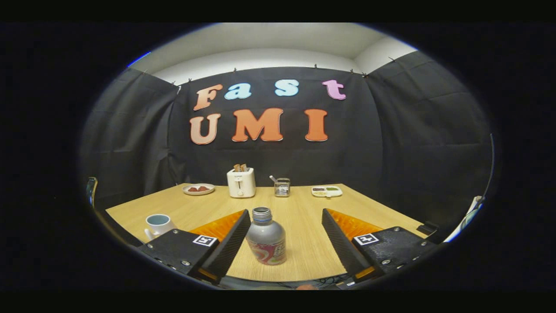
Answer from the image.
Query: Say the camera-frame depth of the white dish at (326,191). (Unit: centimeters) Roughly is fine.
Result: 74cm
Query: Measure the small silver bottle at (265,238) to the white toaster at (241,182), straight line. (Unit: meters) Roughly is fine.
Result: 0.52m
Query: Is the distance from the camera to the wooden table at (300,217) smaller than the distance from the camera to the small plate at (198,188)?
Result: yes
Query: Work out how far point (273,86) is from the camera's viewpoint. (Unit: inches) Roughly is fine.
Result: 39in
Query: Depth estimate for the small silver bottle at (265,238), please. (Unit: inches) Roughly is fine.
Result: 8in
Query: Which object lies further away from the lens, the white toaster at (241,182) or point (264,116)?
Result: point (264,116)
